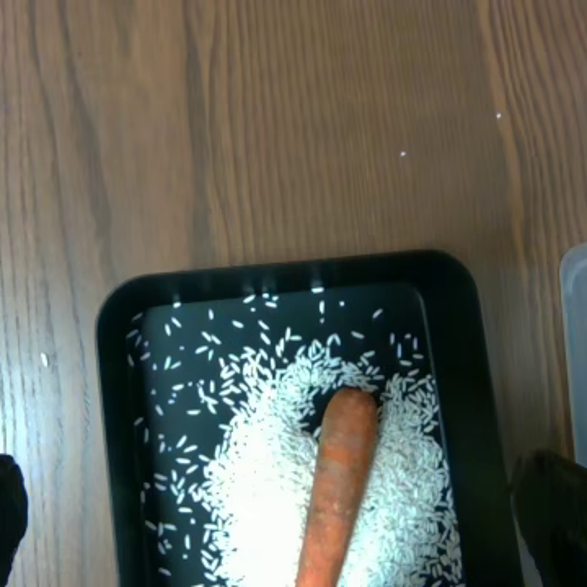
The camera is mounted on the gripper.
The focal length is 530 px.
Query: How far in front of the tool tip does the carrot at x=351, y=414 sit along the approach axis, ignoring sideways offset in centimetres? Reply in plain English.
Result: The carrot is 14.0 cm ahead.
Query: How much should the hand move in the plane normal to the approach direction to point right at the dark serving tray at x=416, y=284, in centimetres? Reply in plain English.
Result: It's 8.5 cm right and 5.4 cm down in the gripper's frame.
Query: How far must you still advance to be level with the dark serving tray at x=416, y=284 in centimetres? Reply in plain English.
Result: It's 20.1 cm.
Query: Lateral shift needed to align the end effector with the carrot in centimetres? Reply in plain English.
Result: Probably 4.3 cm right.
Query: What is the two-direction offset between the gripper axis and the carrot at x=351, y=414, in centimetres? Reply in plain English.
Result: To center the carrot at x=351, y=414 on the tool axis, the gripper moves 4.3 cm right and 9.8 cm down.
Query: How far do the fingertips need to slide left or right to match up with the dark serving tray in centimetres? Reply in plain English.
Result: Maybe 8.5 cm right.
